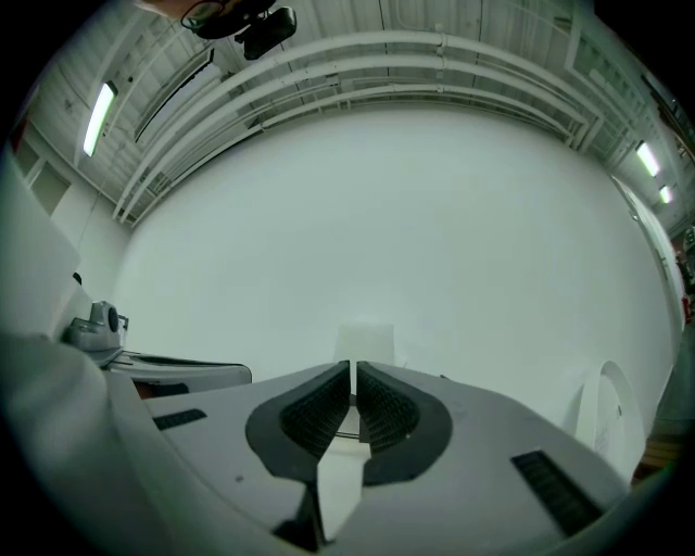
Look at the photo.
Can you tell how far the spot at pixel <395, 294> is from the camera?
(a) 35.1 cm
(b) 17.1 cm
(a)
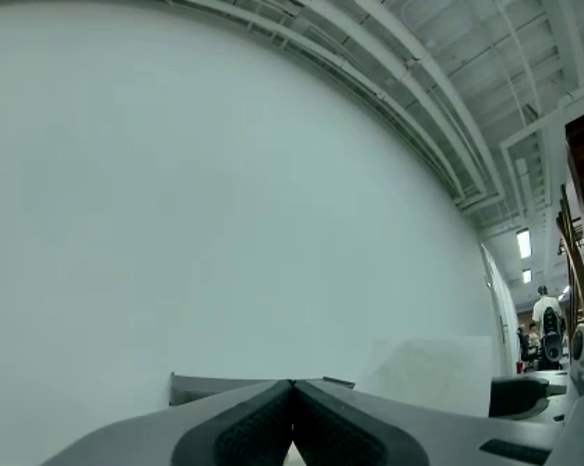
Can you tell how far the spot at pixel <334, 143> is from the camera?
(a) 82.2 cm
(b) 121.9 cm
(a)
